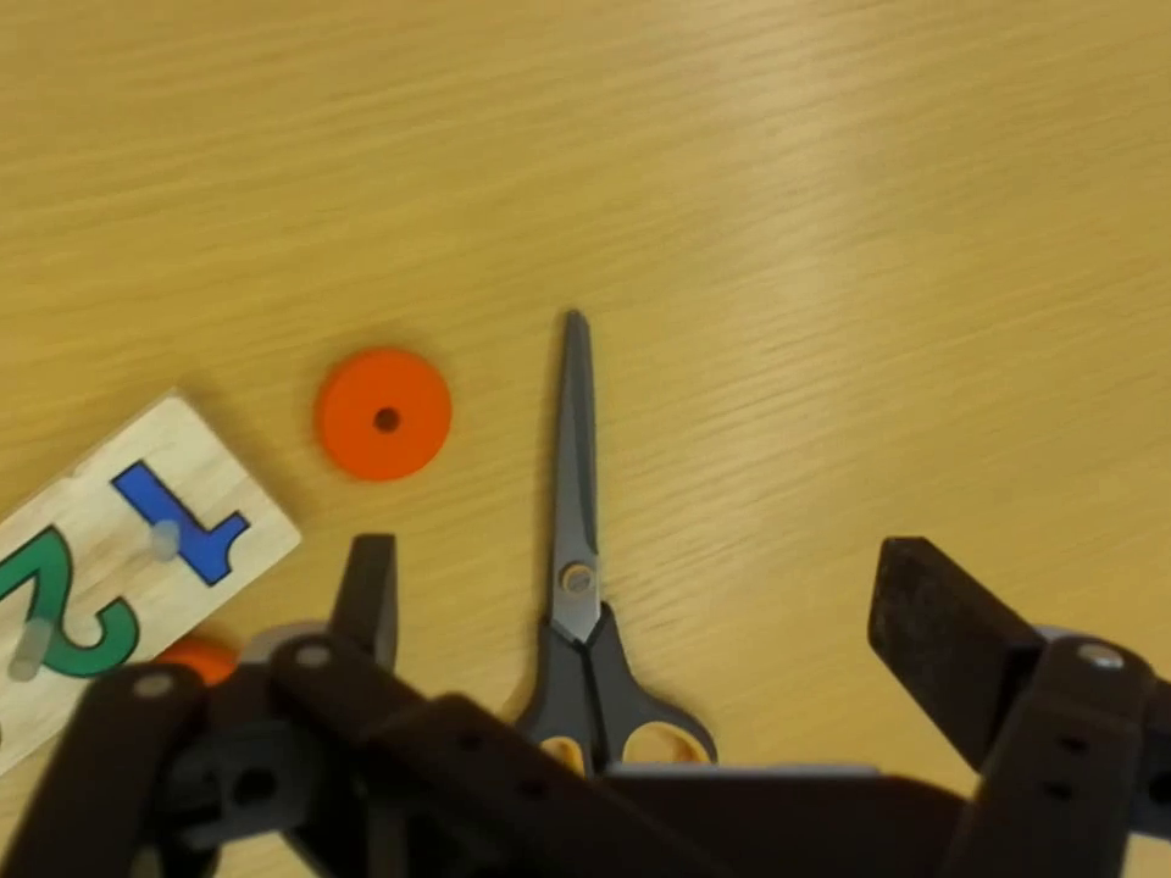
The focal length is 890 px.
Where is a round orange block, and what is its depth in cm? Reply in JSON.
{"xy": [382, 416], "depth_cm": 24.6}
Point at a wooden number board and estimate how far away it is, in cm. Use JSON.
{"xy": [67, 565], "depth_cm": 23.4}
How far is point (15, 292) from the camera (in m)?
0.218
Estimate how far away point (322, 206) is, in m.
0.230
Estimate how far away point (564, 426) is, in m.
0.259
